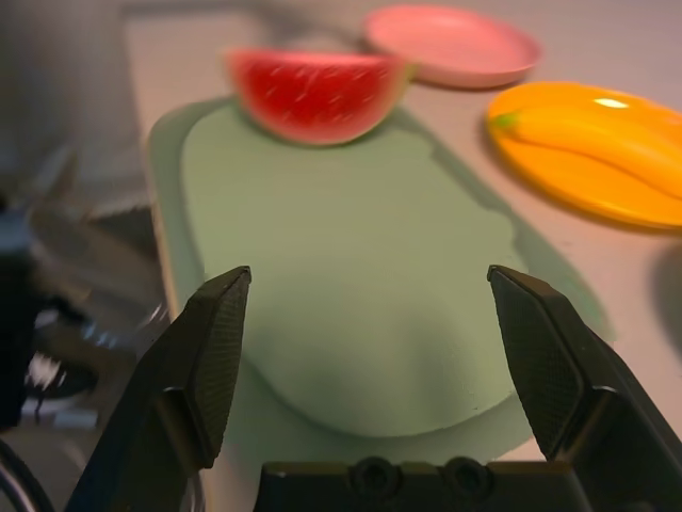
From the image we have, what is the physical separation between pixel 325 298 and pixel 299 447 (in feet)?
0.253

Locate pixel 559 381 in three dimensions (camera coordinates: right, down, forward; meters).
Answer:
(0.047, 0.026, 0.086)

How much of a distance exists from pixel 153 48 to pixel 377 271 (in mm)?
352

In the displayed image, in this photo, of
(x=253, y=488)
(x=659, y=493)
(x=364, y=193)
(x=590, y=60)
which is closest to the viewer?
(x=659, y=493)

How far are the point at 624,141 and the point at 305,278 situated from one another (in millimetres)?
286

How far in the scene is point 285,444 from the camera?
0.175m

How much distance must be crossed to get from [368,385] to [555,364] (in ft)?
0.379

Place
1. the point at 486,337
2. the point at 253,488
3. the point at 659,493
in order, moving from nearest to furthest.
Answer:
the point at 659,493 < the point at 253,488 < the point at 486,337

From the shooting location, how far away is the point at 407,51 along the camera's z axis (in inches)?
17.18

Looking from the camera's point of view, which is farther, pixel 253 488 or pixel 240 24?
pixel 240 24

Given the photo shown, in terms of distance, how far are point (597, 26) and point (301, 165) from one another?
0.500 m

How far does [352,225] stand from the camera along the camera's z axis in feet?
0.860

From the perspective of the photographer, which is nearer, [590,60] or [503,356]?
[503,356]

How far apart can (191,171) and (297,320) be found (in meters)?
0.141

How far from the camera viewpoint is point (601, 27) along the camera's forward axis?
1.772 feet

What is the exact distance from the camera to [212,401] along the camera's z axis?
90 millimetres

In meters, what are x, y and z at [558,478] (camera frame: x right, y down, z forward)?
(0.033, 0.032, 0.060)

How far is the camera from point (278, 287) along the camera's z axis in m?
0.228

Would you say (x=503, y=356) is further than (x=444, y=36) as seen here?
No

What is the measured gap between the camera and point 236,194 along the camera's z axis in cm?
27.5

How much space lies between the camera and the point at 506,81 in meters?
0.391

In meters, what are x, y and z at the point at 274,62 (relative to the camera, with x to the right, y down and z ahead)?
(-0.042, -0.134, 0.290)

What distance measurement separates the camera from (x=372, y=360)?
0.663 ft
